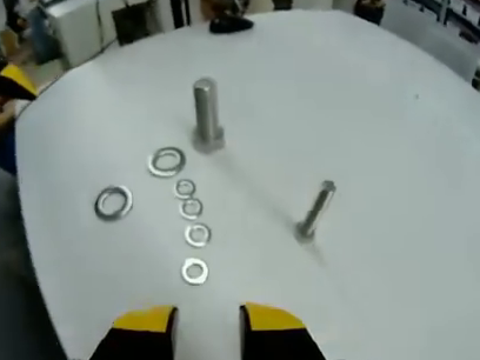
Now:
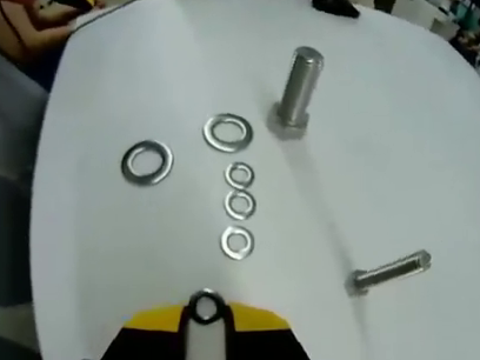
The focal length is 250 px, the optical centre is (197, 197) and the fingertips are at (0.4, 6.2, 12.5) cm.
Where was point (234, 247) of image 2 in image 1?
[196, 239]
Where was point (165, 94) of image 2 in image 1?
[110, 149]
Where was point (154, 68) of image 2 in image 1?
[95, 131]
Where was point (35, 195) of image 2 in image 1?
[35, 258]
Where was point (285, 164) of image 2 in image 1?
[215, 169]
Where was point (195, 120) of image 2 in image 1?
[139, 160]
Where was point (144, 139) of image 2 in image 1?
[105, 187]
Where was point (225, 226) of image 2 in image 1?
[185, 227]
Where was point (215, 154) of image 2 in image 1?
[162, 180]
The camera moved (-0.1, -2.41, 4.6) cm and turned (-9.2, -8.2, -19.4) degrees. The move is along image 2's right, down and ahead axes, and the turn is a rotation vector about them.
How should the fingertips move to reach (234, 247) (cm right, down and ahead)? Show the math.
Same point in image 1: (196, 239)
Lens distortion: small
Corrected for the turn = (196, 239) rotated by (9.2, 8.2, 19.4) degrees = (224, 203)
Shift in y = 203 - 247 = -44 px
Pixels from centre = 203 - 197 = 6 px
Depth = (focal length · move down - pixels from centre · move ahead) / shift = (250 · (-2.41) - 6 · 4.6) / (-44) = (-602.5 - 27.6) / (-44) = -630.1 / (-44) = 14.3 cm
Right of the camera ≈ 2.2 cm
Down from the camera ≈ 3.0 cm
From the fingertips = (right, down, depth) - fingertips = (2.2, 3.0, 14.3) - (0.4, 6.2, 12.5) = (1.8, -3.2, 1.8) cm
Is that point where the fingertips would close? no
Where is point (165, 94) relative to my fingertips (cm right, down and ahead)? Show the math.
Same point in image 1: (110, 149)
Lens distortion: small
Corrected for the turn = (110, 149) rotated by (9.2, 8.2, 19.4) degrees = (172, 88)
Shift in x = 172 - 165 = 7 px, too small to triangulate
Estimated depth ≈ 20.0 cm
Right of the camera ≈ -2.7 cm
Down from the camera ≈ -8.8 cm
From the fingertips = (right, down, depth) - fingertips = (-2.7, -8.8, 20.0) - (0.4, 6.2, 12.5) = (-3.1, -15.0, 7.5) cm
Is that point where the fingertips would close? no
